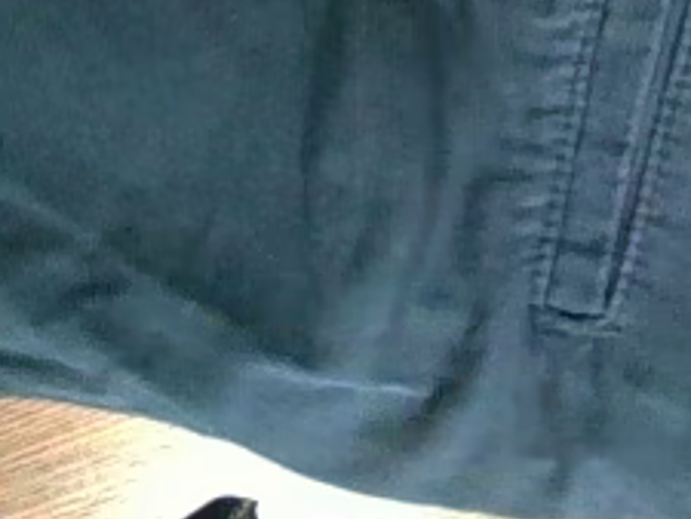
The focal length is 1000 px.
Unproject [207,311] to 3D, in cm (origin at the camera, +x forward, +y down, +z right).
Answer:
(23.1, 1.1, -2.8)

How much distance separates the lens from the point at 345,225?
0.692ft

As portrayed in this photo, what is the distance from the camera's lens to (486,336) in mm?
210

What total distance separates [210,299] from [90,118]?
0.045 metres

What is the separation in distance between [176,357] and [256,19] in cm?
8.1

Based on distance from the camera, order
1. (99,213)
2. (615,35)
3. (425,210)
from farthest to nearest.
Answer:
(99,213) → (425,210) → (615,35)

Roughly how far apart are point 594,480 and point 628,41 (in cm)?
9.9

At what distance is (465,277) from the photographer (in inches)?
8.11

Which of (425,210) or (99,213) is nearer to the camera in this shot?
(425,210)

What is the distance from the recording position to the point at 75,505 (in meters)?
0.281

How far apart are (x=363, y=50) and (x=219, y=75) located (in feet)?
0.104

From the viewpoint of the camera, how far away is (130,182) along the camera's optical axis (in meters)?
0.228

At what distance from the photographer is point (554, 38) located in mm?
177

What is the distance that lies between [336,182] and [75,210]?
0.204 feet

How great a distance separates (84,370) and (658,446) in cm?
13.2

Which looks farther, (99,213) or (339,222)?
(99,213)

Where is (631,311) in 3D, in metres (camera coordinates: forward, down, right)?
(0.195, 0.011, 0.057)

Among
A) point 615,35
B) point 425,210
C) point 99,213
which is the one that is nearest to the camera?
point 615,35

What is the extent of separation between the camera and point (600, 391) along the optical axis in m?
0.206

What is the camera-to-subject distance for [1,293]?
24.8 centimetres

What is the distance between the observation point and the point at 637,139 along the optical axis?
7.06 inches

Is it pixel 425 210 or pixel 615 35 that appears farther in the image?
pixel 425 210

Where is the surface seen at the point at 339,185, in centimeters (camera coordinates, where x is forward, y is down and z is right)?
(20.8, -1.5, 0.0)
